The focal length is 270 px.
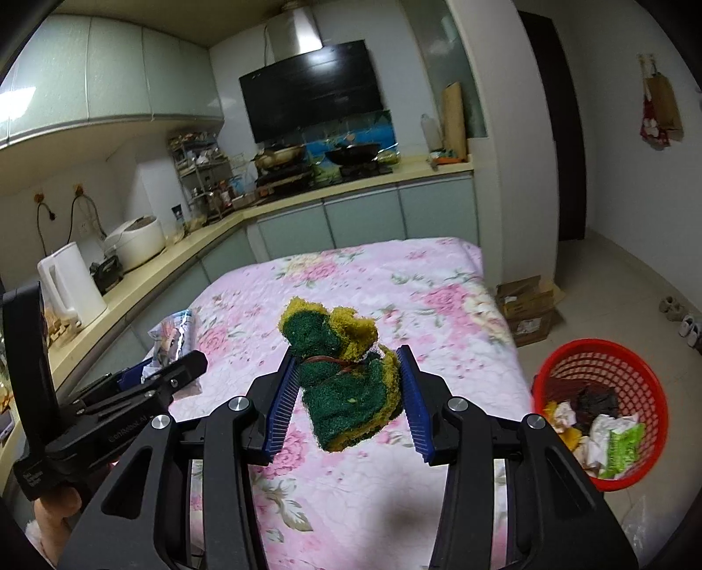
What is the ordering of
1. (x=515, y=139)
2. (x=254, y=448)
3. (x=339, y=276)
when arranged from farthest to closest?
(x=515, y=139), (x=339, y=276), (x=254, y=448)

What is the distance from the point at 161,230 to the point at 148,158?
18.00 inches

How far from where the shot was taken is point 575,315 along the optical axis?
3.505 feet

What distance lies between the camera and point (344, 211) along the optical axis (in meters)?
1.26

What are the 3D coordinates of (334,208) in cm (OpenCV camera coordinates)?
(-6.8, -38.2, 125.8)

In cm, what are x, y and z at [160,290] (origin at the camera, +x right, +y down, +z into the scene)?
(-60.3, 0.6, 71.1)

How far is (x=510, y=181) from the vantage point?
2.860 ft

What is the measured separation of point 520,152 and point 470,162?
307mm

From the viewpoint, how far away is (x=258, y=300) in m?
0.54

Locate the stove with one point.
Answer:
(367, 172)

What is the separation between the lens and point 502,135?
0.79m

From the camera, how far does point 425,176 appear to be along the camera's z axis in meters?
1.15

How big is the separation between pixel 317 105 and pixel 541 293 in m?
1.59

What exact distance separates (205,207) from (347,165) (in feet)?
2.85

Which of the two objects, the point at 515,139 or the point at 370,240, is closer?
the point at 515,139

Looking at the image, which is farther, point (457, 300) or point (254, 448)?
point (457, 300)

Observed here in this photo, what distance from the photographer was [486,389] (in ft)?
0.77

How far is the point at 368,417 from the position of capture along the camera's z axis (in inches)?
3.49
